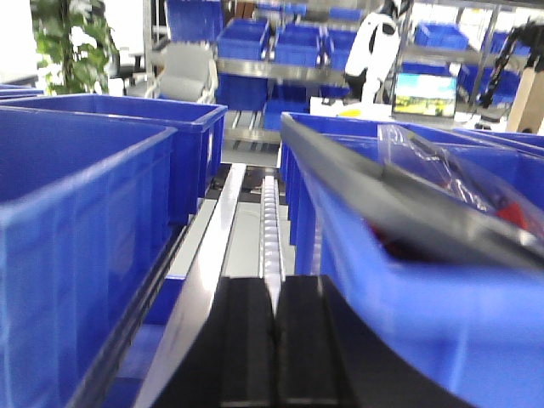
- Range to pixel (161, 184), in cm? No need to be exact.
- Around 55 cm.
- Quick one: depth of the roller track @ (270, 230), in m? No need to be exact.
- Roughly 0.70 m.
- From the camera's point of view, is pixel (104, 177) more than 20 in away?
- No.
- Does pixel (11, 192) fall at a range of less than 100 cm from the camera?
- Yes.
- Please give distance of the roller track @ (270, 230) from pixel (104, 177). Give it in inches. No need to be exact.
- I get 16 in.
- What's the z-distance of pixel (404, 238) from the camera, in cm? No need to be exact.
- Pixel (404, 238) sits about 25 cm away.
